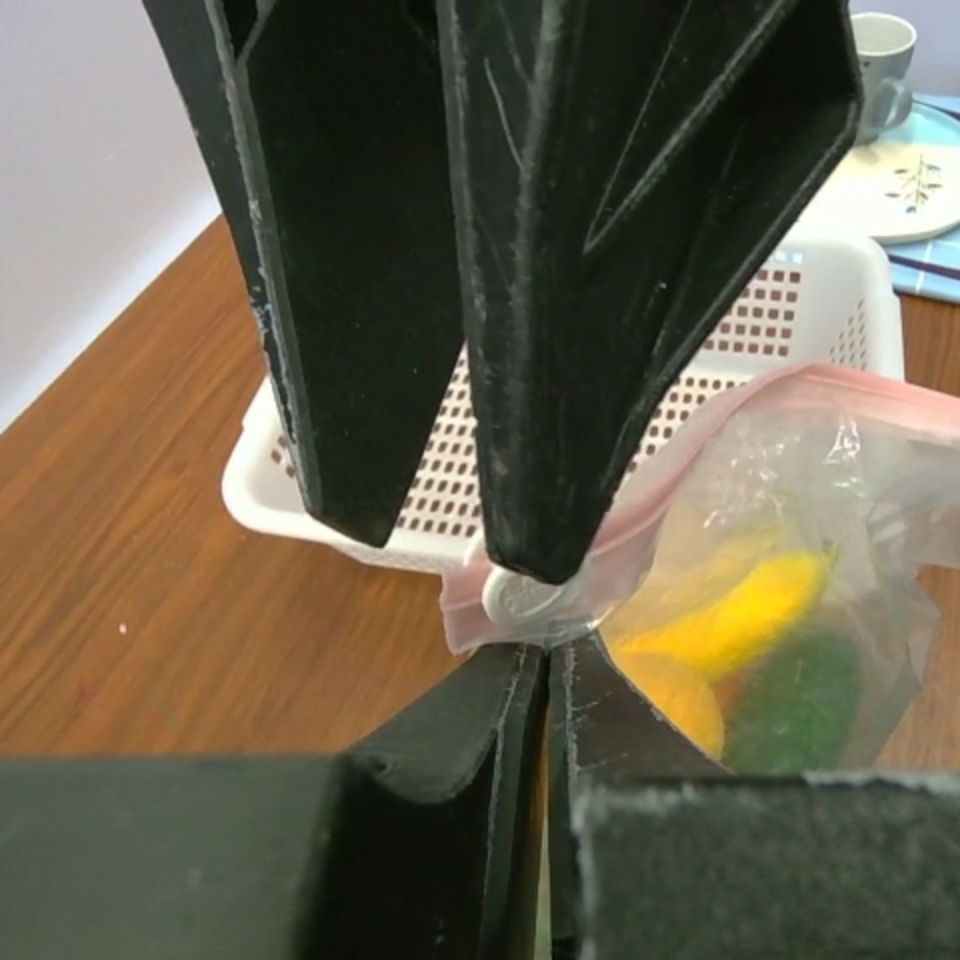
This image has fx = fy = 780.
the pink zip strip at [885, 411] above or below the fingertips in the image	above
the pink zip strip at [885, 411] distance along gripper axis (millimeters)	73
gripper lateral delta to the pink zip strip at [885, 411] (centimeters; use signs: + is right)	8.6
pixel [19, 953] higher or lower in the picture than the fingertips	lower
